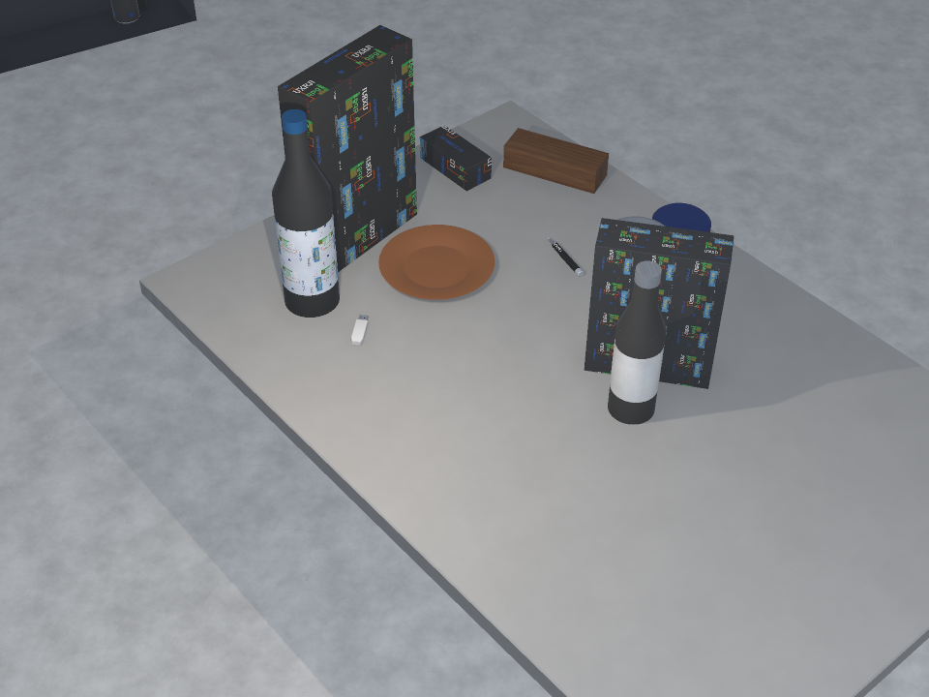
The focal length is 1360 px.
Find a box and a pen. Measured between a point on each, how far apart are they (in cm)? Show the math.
Box: pixel (362, 136), depth ≈ 182.4 cm
Pen: pixel (566, 257), depth ≈ 193.5 cm
Offset across the image ≈ 32.2 cm
Depth offset = 193.5 - 182.4 = 11.1 cm
Total distance = √(offset across the image² + depth offset²) = √(32.2² + 11.1²) = 34.1 cm
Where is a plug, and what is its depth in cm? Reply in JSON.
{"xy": [359, 330], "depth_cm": 182.5}
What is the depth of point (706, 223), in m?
1.952
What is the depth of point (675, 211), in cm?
197.1
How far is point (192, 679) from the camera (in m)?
2.145
